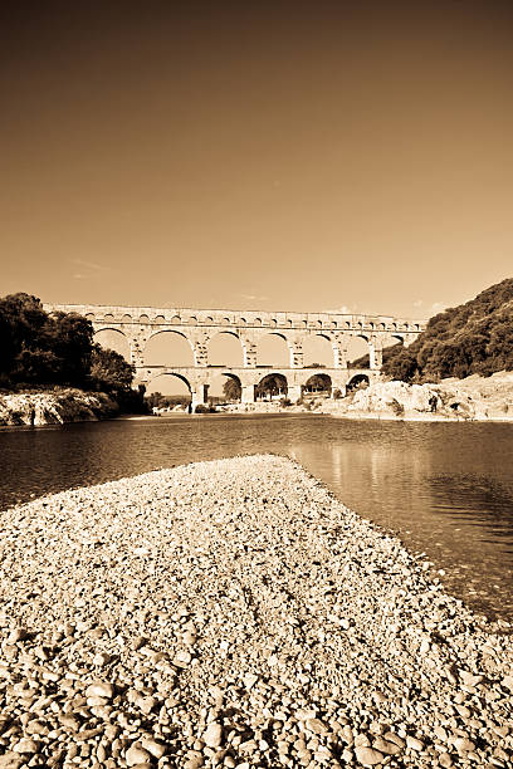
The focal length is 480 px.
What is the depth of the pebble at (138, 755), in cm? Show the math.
Endpoints: (138, 742), (138, 768)
Actual size ≈ 15.5 cm
Size in pixels = 768 - 742 = 26 px
Depth = focal length × actual size / size in pixels = 480 × 15.5 / 26 = 286.2 cm
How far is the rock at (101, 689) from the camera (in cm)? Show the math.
Endpoints: (86, 689), (114, 691)
Actual size ≈ 19.8 cm
Size in pixels = √((114 - 86)² + (691 - 689)²) = 28 px
Depth = focal length × actual size / size in pixels = 480 × 19.8 / 28 = 339.4 cm
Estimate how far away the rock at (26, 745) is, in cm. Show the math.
Endpoints: (14, 746), (40, 746)
Actual size ≈ 15.5 cm
Size in pixels = 40 - 14 = 26 px
Depth = focal length × actual size / size in pixels = 480 × 15.5 / 26 = 286.2 cm
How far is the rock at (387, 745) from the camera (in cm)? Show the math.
Endpoints: (374, 740), (399, 753)
Actual size ≈ 17.5 cm
Size in pixels = √((399 - 374)² + (753 - 740)²) = 28 px
Depth = focal length × actual size / size in pixels = 480 × 17.5 / 28 = 300.0 cm
